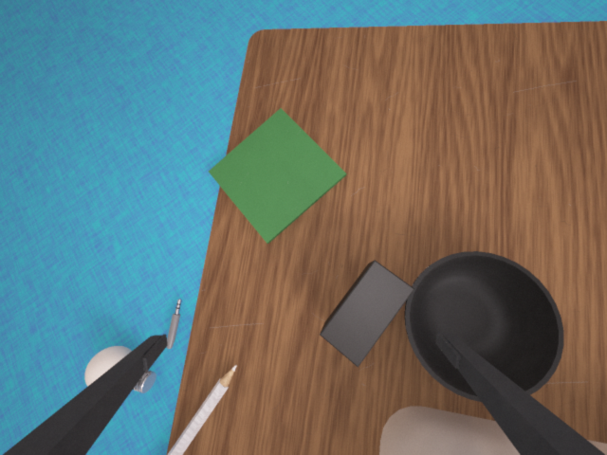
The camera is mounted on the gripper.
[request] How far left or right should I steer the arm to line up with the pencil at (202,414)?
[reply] 0.083 m left
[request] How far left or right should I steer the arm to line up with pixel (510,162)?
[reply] 0.182 m right
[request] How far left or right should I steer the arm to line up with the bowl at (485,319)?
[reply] 0.143 m right
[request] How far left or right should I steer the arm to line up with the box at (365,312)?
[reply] 0.042 m right
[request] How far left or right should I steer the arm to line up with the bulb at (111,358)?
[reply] 0.160 m left
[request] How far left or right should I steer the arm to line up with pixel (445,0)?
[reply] 0.147 m right
